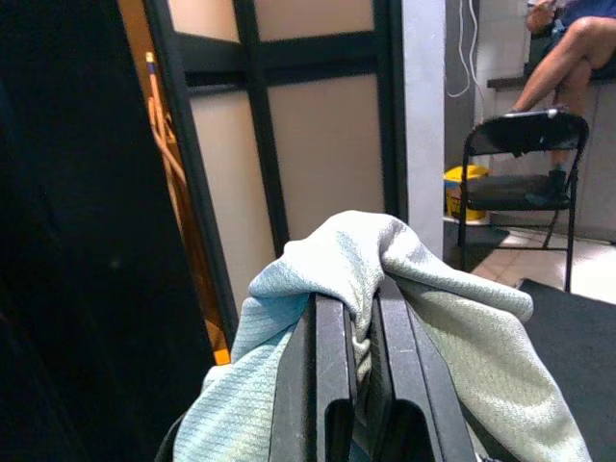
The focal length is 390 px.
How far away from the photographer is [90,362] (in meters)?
0.294

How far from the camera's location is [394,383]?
2.74 inches

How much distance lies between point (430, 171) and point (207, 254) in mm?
708

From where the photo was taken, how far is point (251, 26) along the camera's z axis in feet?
2.682

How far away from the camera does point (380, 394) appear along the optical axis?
0.072m

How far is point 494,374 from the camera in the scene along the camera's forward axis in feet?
0.338

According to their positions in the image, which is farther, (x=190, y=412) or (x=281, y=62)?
(x=281, y=62)

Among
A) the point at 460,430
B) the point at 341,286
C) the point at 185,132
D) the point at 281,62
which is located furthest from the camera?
the point at 281,62

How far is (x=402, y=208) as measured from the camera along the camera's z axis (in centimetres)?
103.7

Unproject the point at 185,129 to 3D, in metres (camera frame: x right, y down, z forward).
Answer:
(-0.183, -0.146, 0.577)

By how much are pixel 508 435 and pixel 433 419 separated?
0.157ft

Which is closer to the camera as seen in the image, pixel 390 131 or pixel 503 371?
pixel 503 371

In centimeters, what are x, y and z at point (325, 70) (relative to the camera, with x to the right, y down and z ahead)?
(3.8, -35.7, 88.4)

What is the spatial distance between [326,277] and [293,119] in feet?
2.778

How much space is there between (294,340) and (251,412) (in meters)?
0.024

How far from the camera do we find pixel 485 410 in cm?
10.1

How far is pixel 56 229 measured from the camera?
0.261m

